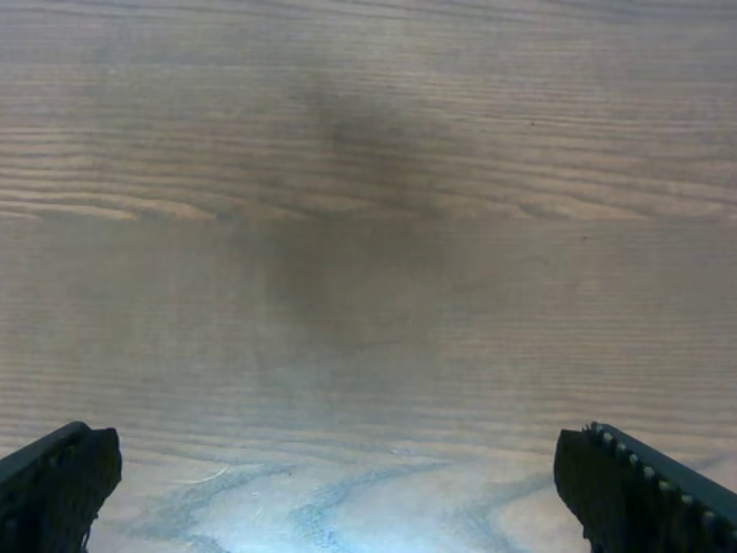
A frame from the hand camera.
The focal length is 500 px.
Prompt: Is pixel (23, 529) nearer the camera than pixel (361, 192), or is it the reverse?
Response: pixel (23, 529)

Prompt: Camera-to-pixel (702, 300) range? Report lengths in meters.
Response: 0.393 meters

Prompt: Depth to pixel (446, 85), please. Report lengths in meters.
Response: 0.431 meters

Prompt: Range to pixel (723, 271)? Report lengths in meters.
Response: 0.401 meters

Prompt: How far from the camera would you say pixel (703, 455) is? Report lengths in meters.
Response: 0.362 meters

